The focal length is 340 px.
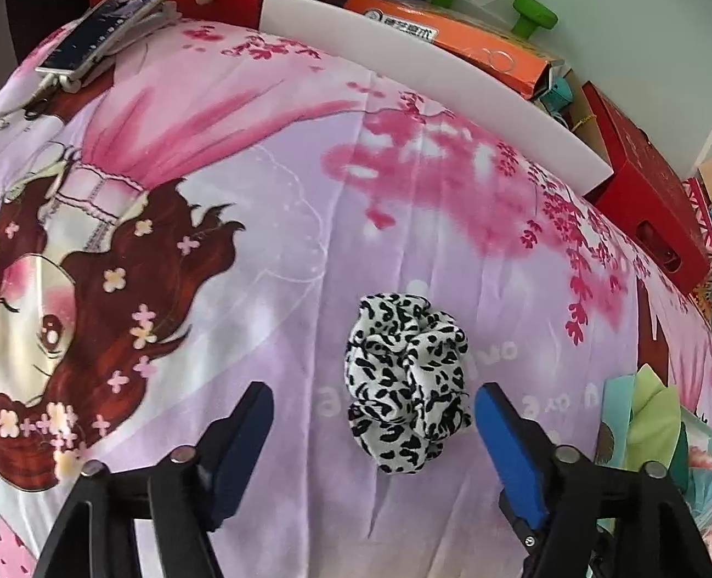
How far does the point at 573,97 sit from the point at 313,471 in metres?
0.599

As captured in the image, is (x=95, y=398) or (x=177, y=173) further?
(x=177, y=173)

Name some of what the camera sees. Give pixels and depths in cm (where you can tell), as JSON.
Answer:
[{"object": "purple cartoon bedsheet", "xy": [317, 196], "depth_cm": 18.9}, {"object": "white foam board", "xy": [428, 70], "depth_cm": 26.4}, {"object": "black-and-white leopard-print scrunchie", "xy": [405, 378], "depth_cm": 13.5}, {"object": "phone", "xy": [116, 21]}]

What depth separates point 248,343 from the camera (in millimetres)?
149

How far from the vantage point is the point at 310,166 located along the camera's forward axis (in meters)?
0.195

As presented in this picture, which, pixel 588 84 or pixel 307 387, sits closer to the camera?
pixel 307 387

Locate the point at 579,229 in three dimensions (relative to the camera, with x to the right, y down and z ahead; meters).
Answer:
(0.208, -0.058, 0.263)

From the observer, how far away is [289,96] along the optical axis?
0.214m

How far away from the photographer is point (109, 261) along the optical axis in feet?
0.458

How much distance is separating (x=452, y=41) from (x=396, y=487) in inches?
14.38

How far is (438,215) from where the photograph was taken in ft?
0.693

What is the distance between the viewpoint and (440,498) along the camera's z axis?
14.6 centimetres

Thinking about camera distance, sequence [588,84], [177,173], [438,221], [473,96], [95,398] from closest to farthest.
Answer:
[95,398] < [177,173] < [438,221] < [473,96] < [588,84]

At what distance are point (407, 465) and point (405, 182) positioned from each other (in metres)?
0.168

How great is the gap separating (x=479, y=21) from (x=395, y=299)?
0.403m

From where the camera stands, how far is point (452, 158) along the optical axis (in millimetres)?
237

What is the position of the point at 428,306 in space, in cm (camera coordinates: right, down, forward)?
(3.7, 0.9, 16.9)

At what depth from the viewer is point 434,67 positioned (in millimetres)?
260
